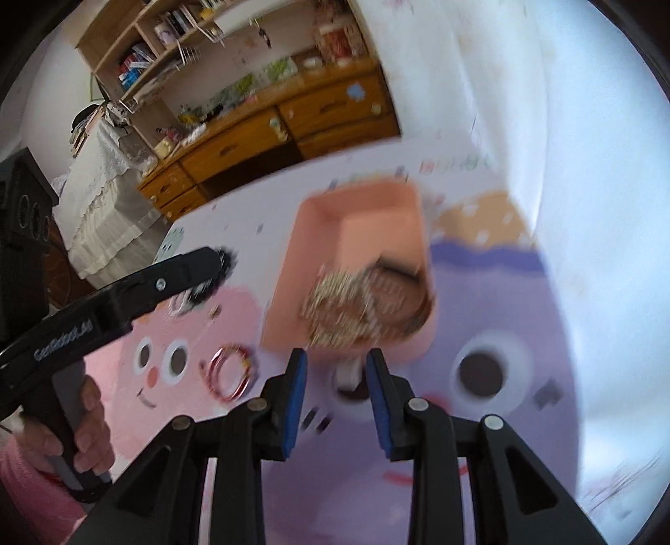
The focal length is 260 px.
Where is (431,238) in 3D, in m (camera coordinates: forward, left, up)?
(0.244, -0.096, 0.050)

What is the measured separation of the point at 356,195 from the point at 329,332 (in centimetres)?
15.0

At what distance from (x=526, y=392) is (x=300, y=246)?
24.5 cm

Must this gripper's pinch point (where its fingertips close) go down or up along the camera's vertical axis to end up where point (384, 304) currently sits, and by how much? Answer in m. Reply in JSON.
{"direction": "up", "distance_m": 0.024}

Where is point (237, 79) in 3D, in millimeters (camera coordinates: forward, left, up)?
(920, 509, 1081)

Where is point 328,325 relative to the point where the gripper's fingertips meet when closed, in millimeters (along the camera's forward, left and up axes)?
(97, 8, 4)

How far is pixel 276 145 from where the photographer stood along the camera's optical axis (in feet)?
2.569

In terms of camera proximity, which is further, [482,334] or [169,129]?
[169,129]

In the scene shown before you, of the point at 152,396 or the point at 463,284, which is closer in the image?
the point at 463,284

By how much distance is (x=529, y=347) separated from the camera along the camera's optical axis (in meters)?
0.158

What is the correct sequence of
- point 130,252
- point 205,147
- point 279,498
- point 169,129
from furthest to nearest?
point 130,252 > point 169,129 > point 205,147 > point 279,498

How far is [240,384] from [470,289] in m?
0.235

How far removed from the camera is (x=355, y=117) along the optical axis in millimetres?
677

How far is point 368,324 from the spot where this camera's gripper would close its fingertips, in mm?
71

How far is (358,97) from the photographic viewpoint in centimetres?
61.6

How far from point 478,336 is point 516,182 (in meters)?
0.181

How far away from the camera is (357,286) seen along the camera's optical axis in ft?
0.701

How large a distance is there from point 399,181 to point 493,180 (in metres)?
0.134

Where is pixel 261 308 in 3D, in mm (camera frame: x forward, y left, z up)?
(279, 84, -22)

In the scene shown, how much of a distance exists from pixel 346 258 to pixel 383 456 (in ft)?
0.629

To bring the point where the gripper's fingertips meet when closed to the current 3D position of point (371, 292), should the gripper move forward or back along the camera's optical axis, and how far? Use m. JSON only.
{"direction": "forward", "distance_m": 0.075}

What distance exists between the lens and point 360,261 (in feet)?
0.849

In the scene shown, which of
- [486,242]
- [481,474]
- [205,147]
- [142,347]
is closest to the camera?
[481,474]

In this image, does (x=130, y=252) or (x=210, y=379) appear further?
(x=130, y=252)

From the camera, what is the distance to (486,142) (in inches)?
9.80

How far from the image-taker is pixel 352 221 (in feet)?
0.958

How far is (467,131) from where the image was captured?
1.043 ft
